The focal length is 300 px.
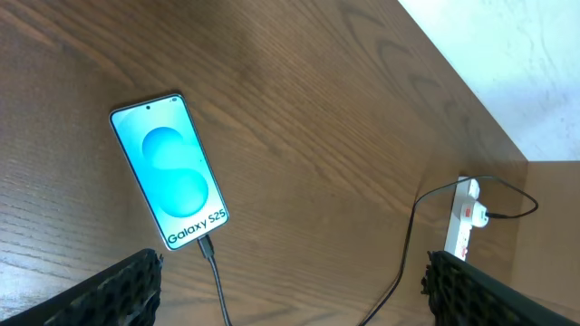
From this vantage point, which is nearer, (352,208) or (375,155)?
(352,208)

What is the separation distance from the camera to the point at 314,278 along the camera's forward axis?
0.417m

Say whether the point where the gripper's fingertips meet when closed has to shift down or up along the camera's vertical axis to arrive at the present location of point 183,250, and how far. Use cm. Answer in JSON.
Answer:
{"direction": "down", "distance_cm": 5.7}

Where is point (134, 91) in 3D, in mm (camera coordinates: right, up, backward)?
(-149, 69, -276)

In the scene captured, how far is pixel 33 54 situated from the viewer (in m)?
0.233

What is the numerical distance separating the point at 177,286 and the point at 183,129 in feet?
0.536

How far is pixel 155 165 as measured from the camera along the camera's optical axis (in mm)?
282

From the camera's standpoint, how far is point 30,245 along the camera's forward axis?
0.235m

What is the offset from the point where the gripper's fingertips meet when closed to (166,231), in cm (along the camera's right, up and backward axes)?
(-12.4, -3.3, -19.4)

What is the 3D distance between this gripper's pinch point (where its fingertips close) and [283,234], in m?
0.293

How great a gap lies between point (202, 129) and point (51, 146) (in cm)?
13.0

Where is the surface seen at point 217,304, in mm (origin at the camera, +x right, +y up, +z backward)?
(-84, -160, -331)

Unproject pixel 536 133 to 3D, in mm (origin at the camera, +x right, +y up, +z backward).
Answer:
(667, 82, -798)

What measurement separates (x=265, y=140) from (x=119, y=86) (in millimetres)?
163

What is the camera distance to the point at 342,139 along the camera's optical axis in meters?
0.443

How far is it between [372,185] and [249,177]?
0.745 ft

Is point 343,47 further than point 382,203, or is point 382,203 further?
point 382,203

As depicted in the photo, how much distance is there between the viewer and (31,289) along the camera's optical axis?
0.237 m

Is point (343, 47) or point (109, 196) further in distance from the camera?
point (343, 47)

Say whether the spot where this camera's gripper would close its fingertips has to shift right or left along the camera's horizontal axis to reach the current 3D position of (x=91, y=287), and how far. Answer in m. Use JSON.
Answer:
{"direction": "left", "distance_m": 0.046}

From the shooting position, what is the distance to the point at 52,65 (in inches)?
9.46

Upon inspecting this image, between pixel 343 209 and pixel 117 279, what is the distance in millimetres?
393

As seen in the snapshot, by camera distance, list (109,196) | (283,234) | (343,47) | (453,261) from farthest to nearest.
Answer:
(343,47) > (283,234) > (109,196) > (453,261)

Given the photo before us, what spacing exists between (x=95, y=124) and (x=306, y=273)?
30.8 cm

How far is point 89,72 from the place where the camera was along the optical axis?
255 mm

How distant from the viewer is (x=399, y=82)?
524 millimetres

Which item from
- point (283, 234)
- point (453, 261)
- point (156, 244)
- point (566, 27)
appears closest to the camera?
point (453, 261)
